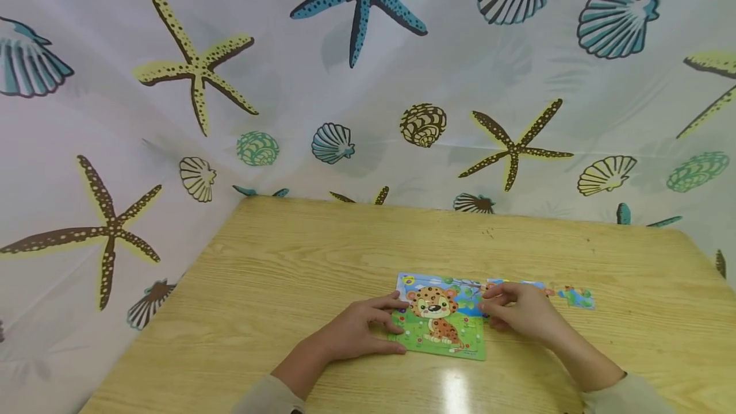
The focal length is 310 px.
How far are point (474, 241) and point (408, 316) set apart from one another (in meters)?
0.229

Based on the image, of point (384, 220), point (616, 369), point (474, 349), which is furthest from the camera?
point (384, 220)

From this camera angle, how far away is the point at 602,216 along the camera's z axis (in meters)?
0.667

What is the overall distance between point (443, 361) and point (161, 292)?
48.2cm

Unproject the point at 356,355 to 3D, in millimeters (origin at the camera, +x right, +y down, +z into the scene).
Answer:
(-46, 235, 432)

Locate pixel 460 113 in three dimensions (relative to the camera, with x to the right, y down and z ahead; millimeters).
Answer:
(123, -176, 526)

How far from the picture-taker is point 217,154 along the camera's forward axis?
589 millimetres

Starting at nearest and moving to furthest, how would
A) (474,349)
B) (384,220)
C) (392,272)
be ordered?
(474,349)
(392,272)
(384,220)

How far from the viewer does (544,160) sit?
0.572 meters

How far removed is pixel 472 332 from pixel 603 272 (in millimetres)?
303

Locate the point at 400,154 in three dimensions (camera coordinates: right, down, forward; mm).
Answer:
(23, -112, 604)

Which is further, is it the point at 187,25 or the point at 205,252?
the point at 205,252

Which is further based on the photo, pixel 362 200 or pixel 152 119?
pixel 362 200

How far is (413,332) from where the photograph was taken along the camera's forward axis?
1.582 ft

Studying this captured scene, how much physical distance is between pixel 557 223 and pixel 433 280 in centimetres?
33.5

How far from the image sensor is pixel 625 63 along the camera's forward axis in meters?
0.442

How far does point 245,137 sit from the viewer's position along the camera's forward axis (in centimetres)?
59.8

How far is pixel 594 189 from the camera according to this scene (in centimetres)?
61.4

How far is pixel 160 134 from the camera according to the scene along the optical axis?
1.582 ft

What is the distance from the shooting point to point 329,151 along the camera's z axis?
59.6cm

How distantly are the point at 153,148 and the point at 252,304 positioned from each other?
319mm

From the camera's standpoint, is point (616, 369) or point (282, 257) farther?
point (282, 257)

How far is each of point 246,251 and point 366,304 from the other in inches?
11.40
